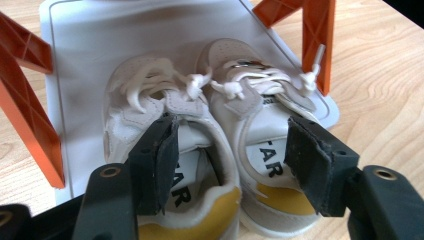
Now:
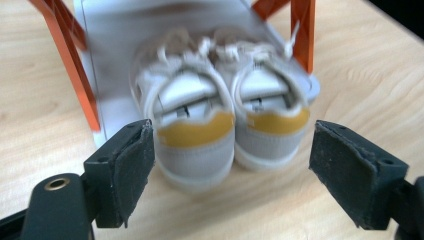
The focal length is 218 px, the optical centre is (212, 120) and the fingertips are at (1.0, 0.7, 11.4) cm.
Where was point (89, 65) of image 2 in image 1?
[55, 94]
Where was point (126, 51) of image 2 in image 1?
[102, 72]
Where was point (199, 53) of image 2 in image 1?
[188, 94]
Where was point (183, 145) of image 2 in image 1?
out of view
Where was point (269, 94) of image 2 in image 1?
[282, 137]
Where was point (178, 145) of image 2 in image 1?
out of view
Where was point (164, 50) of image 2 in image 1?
[138, 93]
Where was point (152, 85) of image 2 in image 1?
[123, 143]
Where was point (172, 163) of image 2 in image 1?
out of view
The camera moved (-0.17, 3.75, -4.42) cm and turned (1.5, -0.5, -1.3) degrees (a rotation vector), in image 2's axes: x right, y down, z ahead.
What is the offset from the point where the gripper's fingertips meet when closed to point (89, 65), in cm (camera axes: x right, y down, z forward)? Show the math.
Match in image 1: (55, 94)
Lens distortion: small
Without the rotation = (55, 94) rotated by (-1.5, 0.5, 1.3) degrees = (59, 96)
Parallax in y = 96 - 65 = 31 px
Pixels from centre = 96 - 120 = -24 px
Depth = (focal length * move down - pixels from centre * move ahead) / parallax = (218 * 3.75 - (-24) * (-4.42)) / 31 = (817.5 - 106.08) / 31 = 711.42 / 31 = 22.9 cm
Right of the camera = (x - centre x) * depth / focal length = (89 - 212) * 22.9 / 218 = -12.9 cm
Down from the camera = (y - centre y) * depth / focal length = (65 - 120) * 22.9 / 218 = -5.8 cm
Offset = (right, down, depth) - fingertips = (-12.9, -5.8, 22.9) - (1.0, 0.7, 11.4) = (-13.9, -6.5, 11.5) cm
Between the fingers? no
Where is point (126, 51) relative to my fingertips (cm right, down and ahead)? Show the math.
Match in image 1: (102, 72)
Lens distortion: small
Without the rotation = (102, 72) rotated by (-1.5, 0.5, 1.3) degrees = (106, 76)
Parallax in y = 76 - 51 = 25 px
Pixels from centre = 76 - 120 = -44 px
Depth = (focal length * move down - pixels from centre * move ahead) / parallax = (218 * 3.75 - (-44) * (-4.42)) / 25 = (817.5 - 194.48) / 25 = 623.02 / 25 = 24.9 cm
Right of the camera = (x - centre x) * depth / focal length = (126 - 212) * 24.9 / 218 = -9.8 cm
Down from the camera = (y - centre y) * depth / focal length = (51 - 120) * 24.9 / 218 = -7.9 cm
Offset = (right, down, depth) - fingertips = (-9.8, -7.9, 24.9) - (1.0, 0.7, 11.4) = (-10.8, -8.6, 13.5) cm
Between the fingers? no
